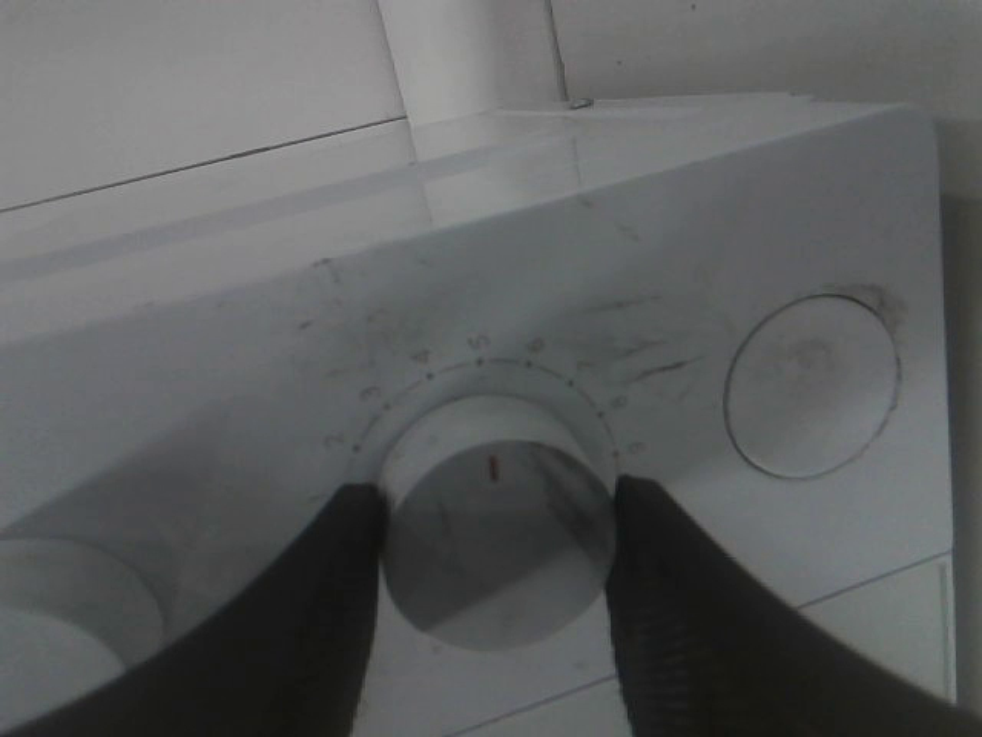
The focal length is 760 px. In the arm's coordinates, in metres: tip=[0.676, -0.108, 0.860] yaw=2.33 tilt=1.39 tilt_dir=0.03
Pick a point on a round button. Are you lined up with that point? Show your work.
Round button: pixel (809, 384)
Where the gripper would land if lowered vertically: (492, 537)
Error right in the image: about -0.013 m (measured in the arm's xy plane; from this camera angle, the point appears right of the landing spot)
Error up in the image: about -0.012 m (measured in the arm's xy plane; from this camera angle, the point appears above the landing spot)
Image right, in the arm's axes = (cos(yaw), sin(yaw)) = (cos(2.33), sin(2.33)) = (-0.688, 0.725)
Image up, in the arm's axes = (-sin(yaw), cos(yaw)) = (-0.725, -0.688)
Move = error right * image right + error up * image up = -0.013 * (-0.688, 0.725) + (-0.012) * (-0.725, -0.688) = (0.018, -0.001) m
Goal = tip + move = (0.676, -0.108) + (0.018, -0.001) = (0.694, -0.109) m
Distance to move = sqrt(0.018^2 + (-0.001)^2) = 0.018 m
Lined up (within 0.02 m)? 0.018 < 0.02, so yes
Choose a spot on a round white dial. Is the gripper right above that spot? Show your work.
Round white dial: pixel (493, 493)
Where the gripper would land if lowered vertically: (492, 537)
Error right in the image: about -0.005 m
Error up in the image: about 0.009 m
Image right, in the arm's axes = (cos(yaw), sin(yaw)) = (cos(2.33), sin(2.33)) = (-0.688, 0.725)
Image up, in the arm's axes = (-sin(yaw), cos(yaw)) = (-0.725, -0.688)
Move = error right * image right + error up * image up = -0.005 * (-0.688, 0.725) + 0.009 * (-0.725, -0.688) = (-0.003, -0.010) m
Goal = tip + move = (0.676, -0.108) + (-0.003, -0.010) = (0.673, -0.118) m
Distance to move = sqrt((-0.003)^2 + (-0.010)^2) = 0.010 m
Lined up (within 0.02 m)? 0.010 < 0.02, so yes
